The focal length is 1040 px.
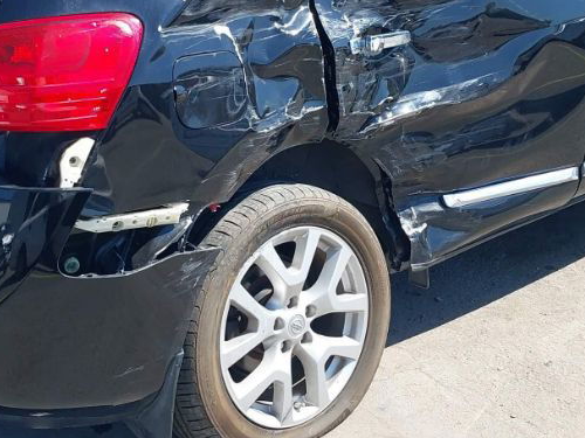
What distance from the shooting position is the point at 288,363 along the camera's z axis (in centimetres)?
300

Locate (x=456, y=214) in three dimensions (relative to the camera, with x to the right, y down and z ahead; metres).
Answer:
(0.53, -0.02, 3.37)

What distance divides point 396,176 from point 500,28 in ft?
2.02

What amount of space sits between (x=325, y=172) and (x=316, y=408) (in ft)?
2.30

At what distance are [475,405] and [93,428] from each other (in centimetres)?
121

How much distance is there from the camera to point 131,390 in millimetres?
2659

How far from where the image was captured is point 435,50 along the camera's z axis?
3.13m

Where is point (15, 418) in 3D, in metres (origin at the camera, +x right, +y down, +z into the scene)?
(-0.69, 0.49, 2.59)

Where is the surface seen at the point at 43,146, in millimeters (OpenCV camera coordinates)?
(-579, -168, 2393)

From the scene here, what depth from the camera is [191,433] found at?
288 centimetres

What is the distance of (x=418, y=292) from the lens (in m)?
4.13

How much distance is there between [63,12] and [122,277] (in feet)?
2.14

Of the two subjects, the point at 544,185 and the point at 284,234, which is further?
the point at 544,185

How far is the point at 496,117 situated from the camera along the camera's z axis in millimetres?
3383

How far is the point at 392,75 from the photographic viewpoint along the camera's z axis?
3.03m

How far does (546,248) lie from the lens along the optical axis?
4.55 metres

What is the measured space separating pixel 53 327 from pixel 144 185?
404mm

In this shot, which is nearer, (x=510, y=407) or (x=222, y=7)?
(x=222, y=7)

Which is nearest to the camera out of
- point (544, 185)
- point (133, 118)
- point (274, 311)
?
point (133, 118)

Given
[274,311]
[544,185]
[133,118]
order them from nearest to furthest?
[133,118]
[274,311]
[544,185]

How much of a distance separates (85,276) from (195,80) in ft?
1.81

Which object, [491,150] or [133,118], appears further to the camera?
[491,150]

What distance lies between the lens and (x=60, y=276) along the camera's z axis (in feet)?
8.02
